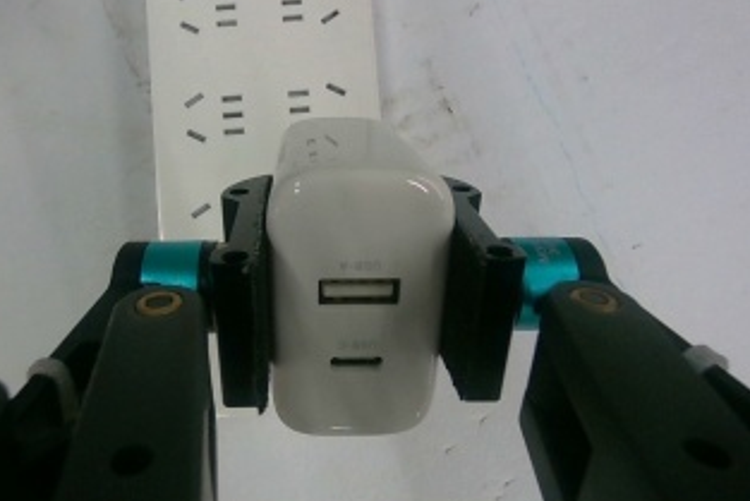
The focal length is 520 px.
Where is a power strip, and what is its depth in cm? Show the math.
Pixel: (259, 25)
Endpoints: (154, 102), (377, 91)
Apparent size = sqrt((377 - 154)**2 + (102 - 91)**2) = 223 px
Real size ~ 8.4 cm
Depth = focal length * real size / apparent size = 520 * 8.4 / 223 = 19.6 cm
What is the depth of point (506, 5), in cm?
22.8
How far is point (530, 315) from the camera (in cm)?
8.5
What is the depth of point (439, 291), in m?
0.10
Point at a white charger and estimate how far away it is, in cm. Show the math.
Pixel: (358, 219)
Endpoints: (275, 268), (441, 289)
Apparent size = sqrt((441 - 275)**2 + (289 - 268)**2) = 167 px
Real size ~ 3.0 cm
Depth = focal length * real size / apparent size = 520 * 3.0 / 167 = 9.3 cm
